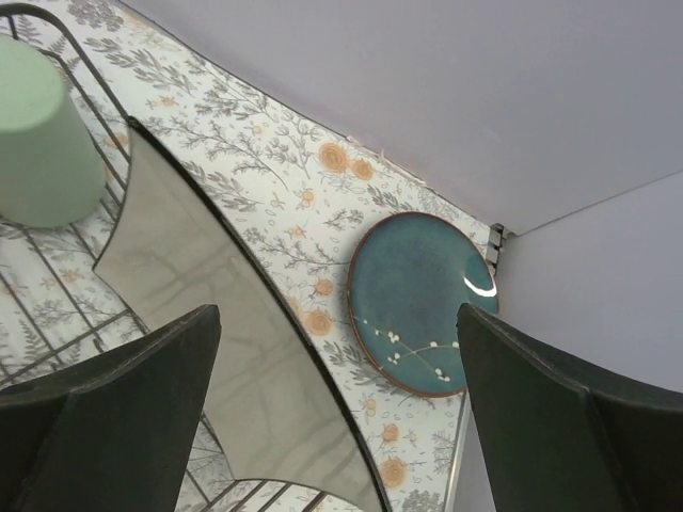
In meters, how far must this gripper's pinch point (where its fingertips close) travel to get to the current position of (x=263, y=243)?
0.306

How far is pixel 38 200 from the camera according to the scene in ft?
0.979

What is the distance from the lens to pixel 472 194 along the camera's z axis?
577 millimetres

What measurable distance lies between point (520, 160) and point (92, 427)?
20.27 inches

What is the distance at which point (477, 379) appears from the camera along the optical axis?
12.7 centimetres

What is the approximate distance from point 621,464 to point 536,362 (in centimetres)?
3.1

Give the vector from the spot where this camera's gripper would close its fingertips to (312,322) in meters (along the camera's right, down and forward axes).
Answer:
(-0.030, 0.046, 0.293)

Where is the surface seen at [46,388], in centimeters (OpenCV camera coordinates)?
(-5.3, 2.3, 7.4)

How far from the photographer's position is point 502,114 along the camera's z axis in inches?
17.51

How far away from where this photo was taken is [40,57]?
0.791 feet

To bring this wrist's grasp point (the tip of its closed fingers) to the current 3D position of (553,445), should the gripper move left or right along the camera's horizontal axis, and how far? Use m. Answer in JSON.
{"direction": "right", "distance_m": 0.043}

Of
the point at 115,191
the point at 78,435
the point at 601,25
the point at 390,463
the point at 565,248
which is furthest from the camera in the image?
the point at 565,248

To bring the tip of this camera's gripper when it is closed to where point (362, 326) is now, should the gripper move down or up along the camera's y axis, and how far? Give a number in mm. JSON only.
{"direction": "down", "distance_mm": 51}

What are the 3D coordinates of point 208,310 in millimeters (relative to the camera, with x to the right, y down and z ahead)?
(-44, 17, 137)

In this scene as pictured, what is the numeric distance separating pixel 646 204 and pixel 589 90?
6.28 inches

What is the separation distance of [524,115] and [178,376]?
1.450 feet

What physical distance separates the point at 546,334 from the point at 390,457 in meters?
0.234

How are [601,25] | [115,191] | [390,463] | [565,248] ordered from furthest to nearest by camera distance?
[565,248]
[390,463]
[115,191]
[601,25]

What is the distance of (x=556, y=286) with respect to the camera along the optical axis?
1.701ft

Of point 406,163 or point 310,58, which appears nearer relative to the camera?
point 310,58

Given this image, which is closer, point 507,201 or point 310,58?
point 310,58

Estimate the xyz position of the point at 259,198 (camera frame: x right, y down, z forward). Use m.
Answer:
(-0.089, -0.067, 0.453)

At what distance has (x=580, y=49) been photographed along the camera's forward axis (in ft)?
1.184

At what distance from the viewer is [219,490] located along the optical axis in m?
0.363

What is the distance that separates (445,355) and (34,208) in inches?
16.60

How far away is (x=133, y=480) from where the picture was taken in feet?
0.290
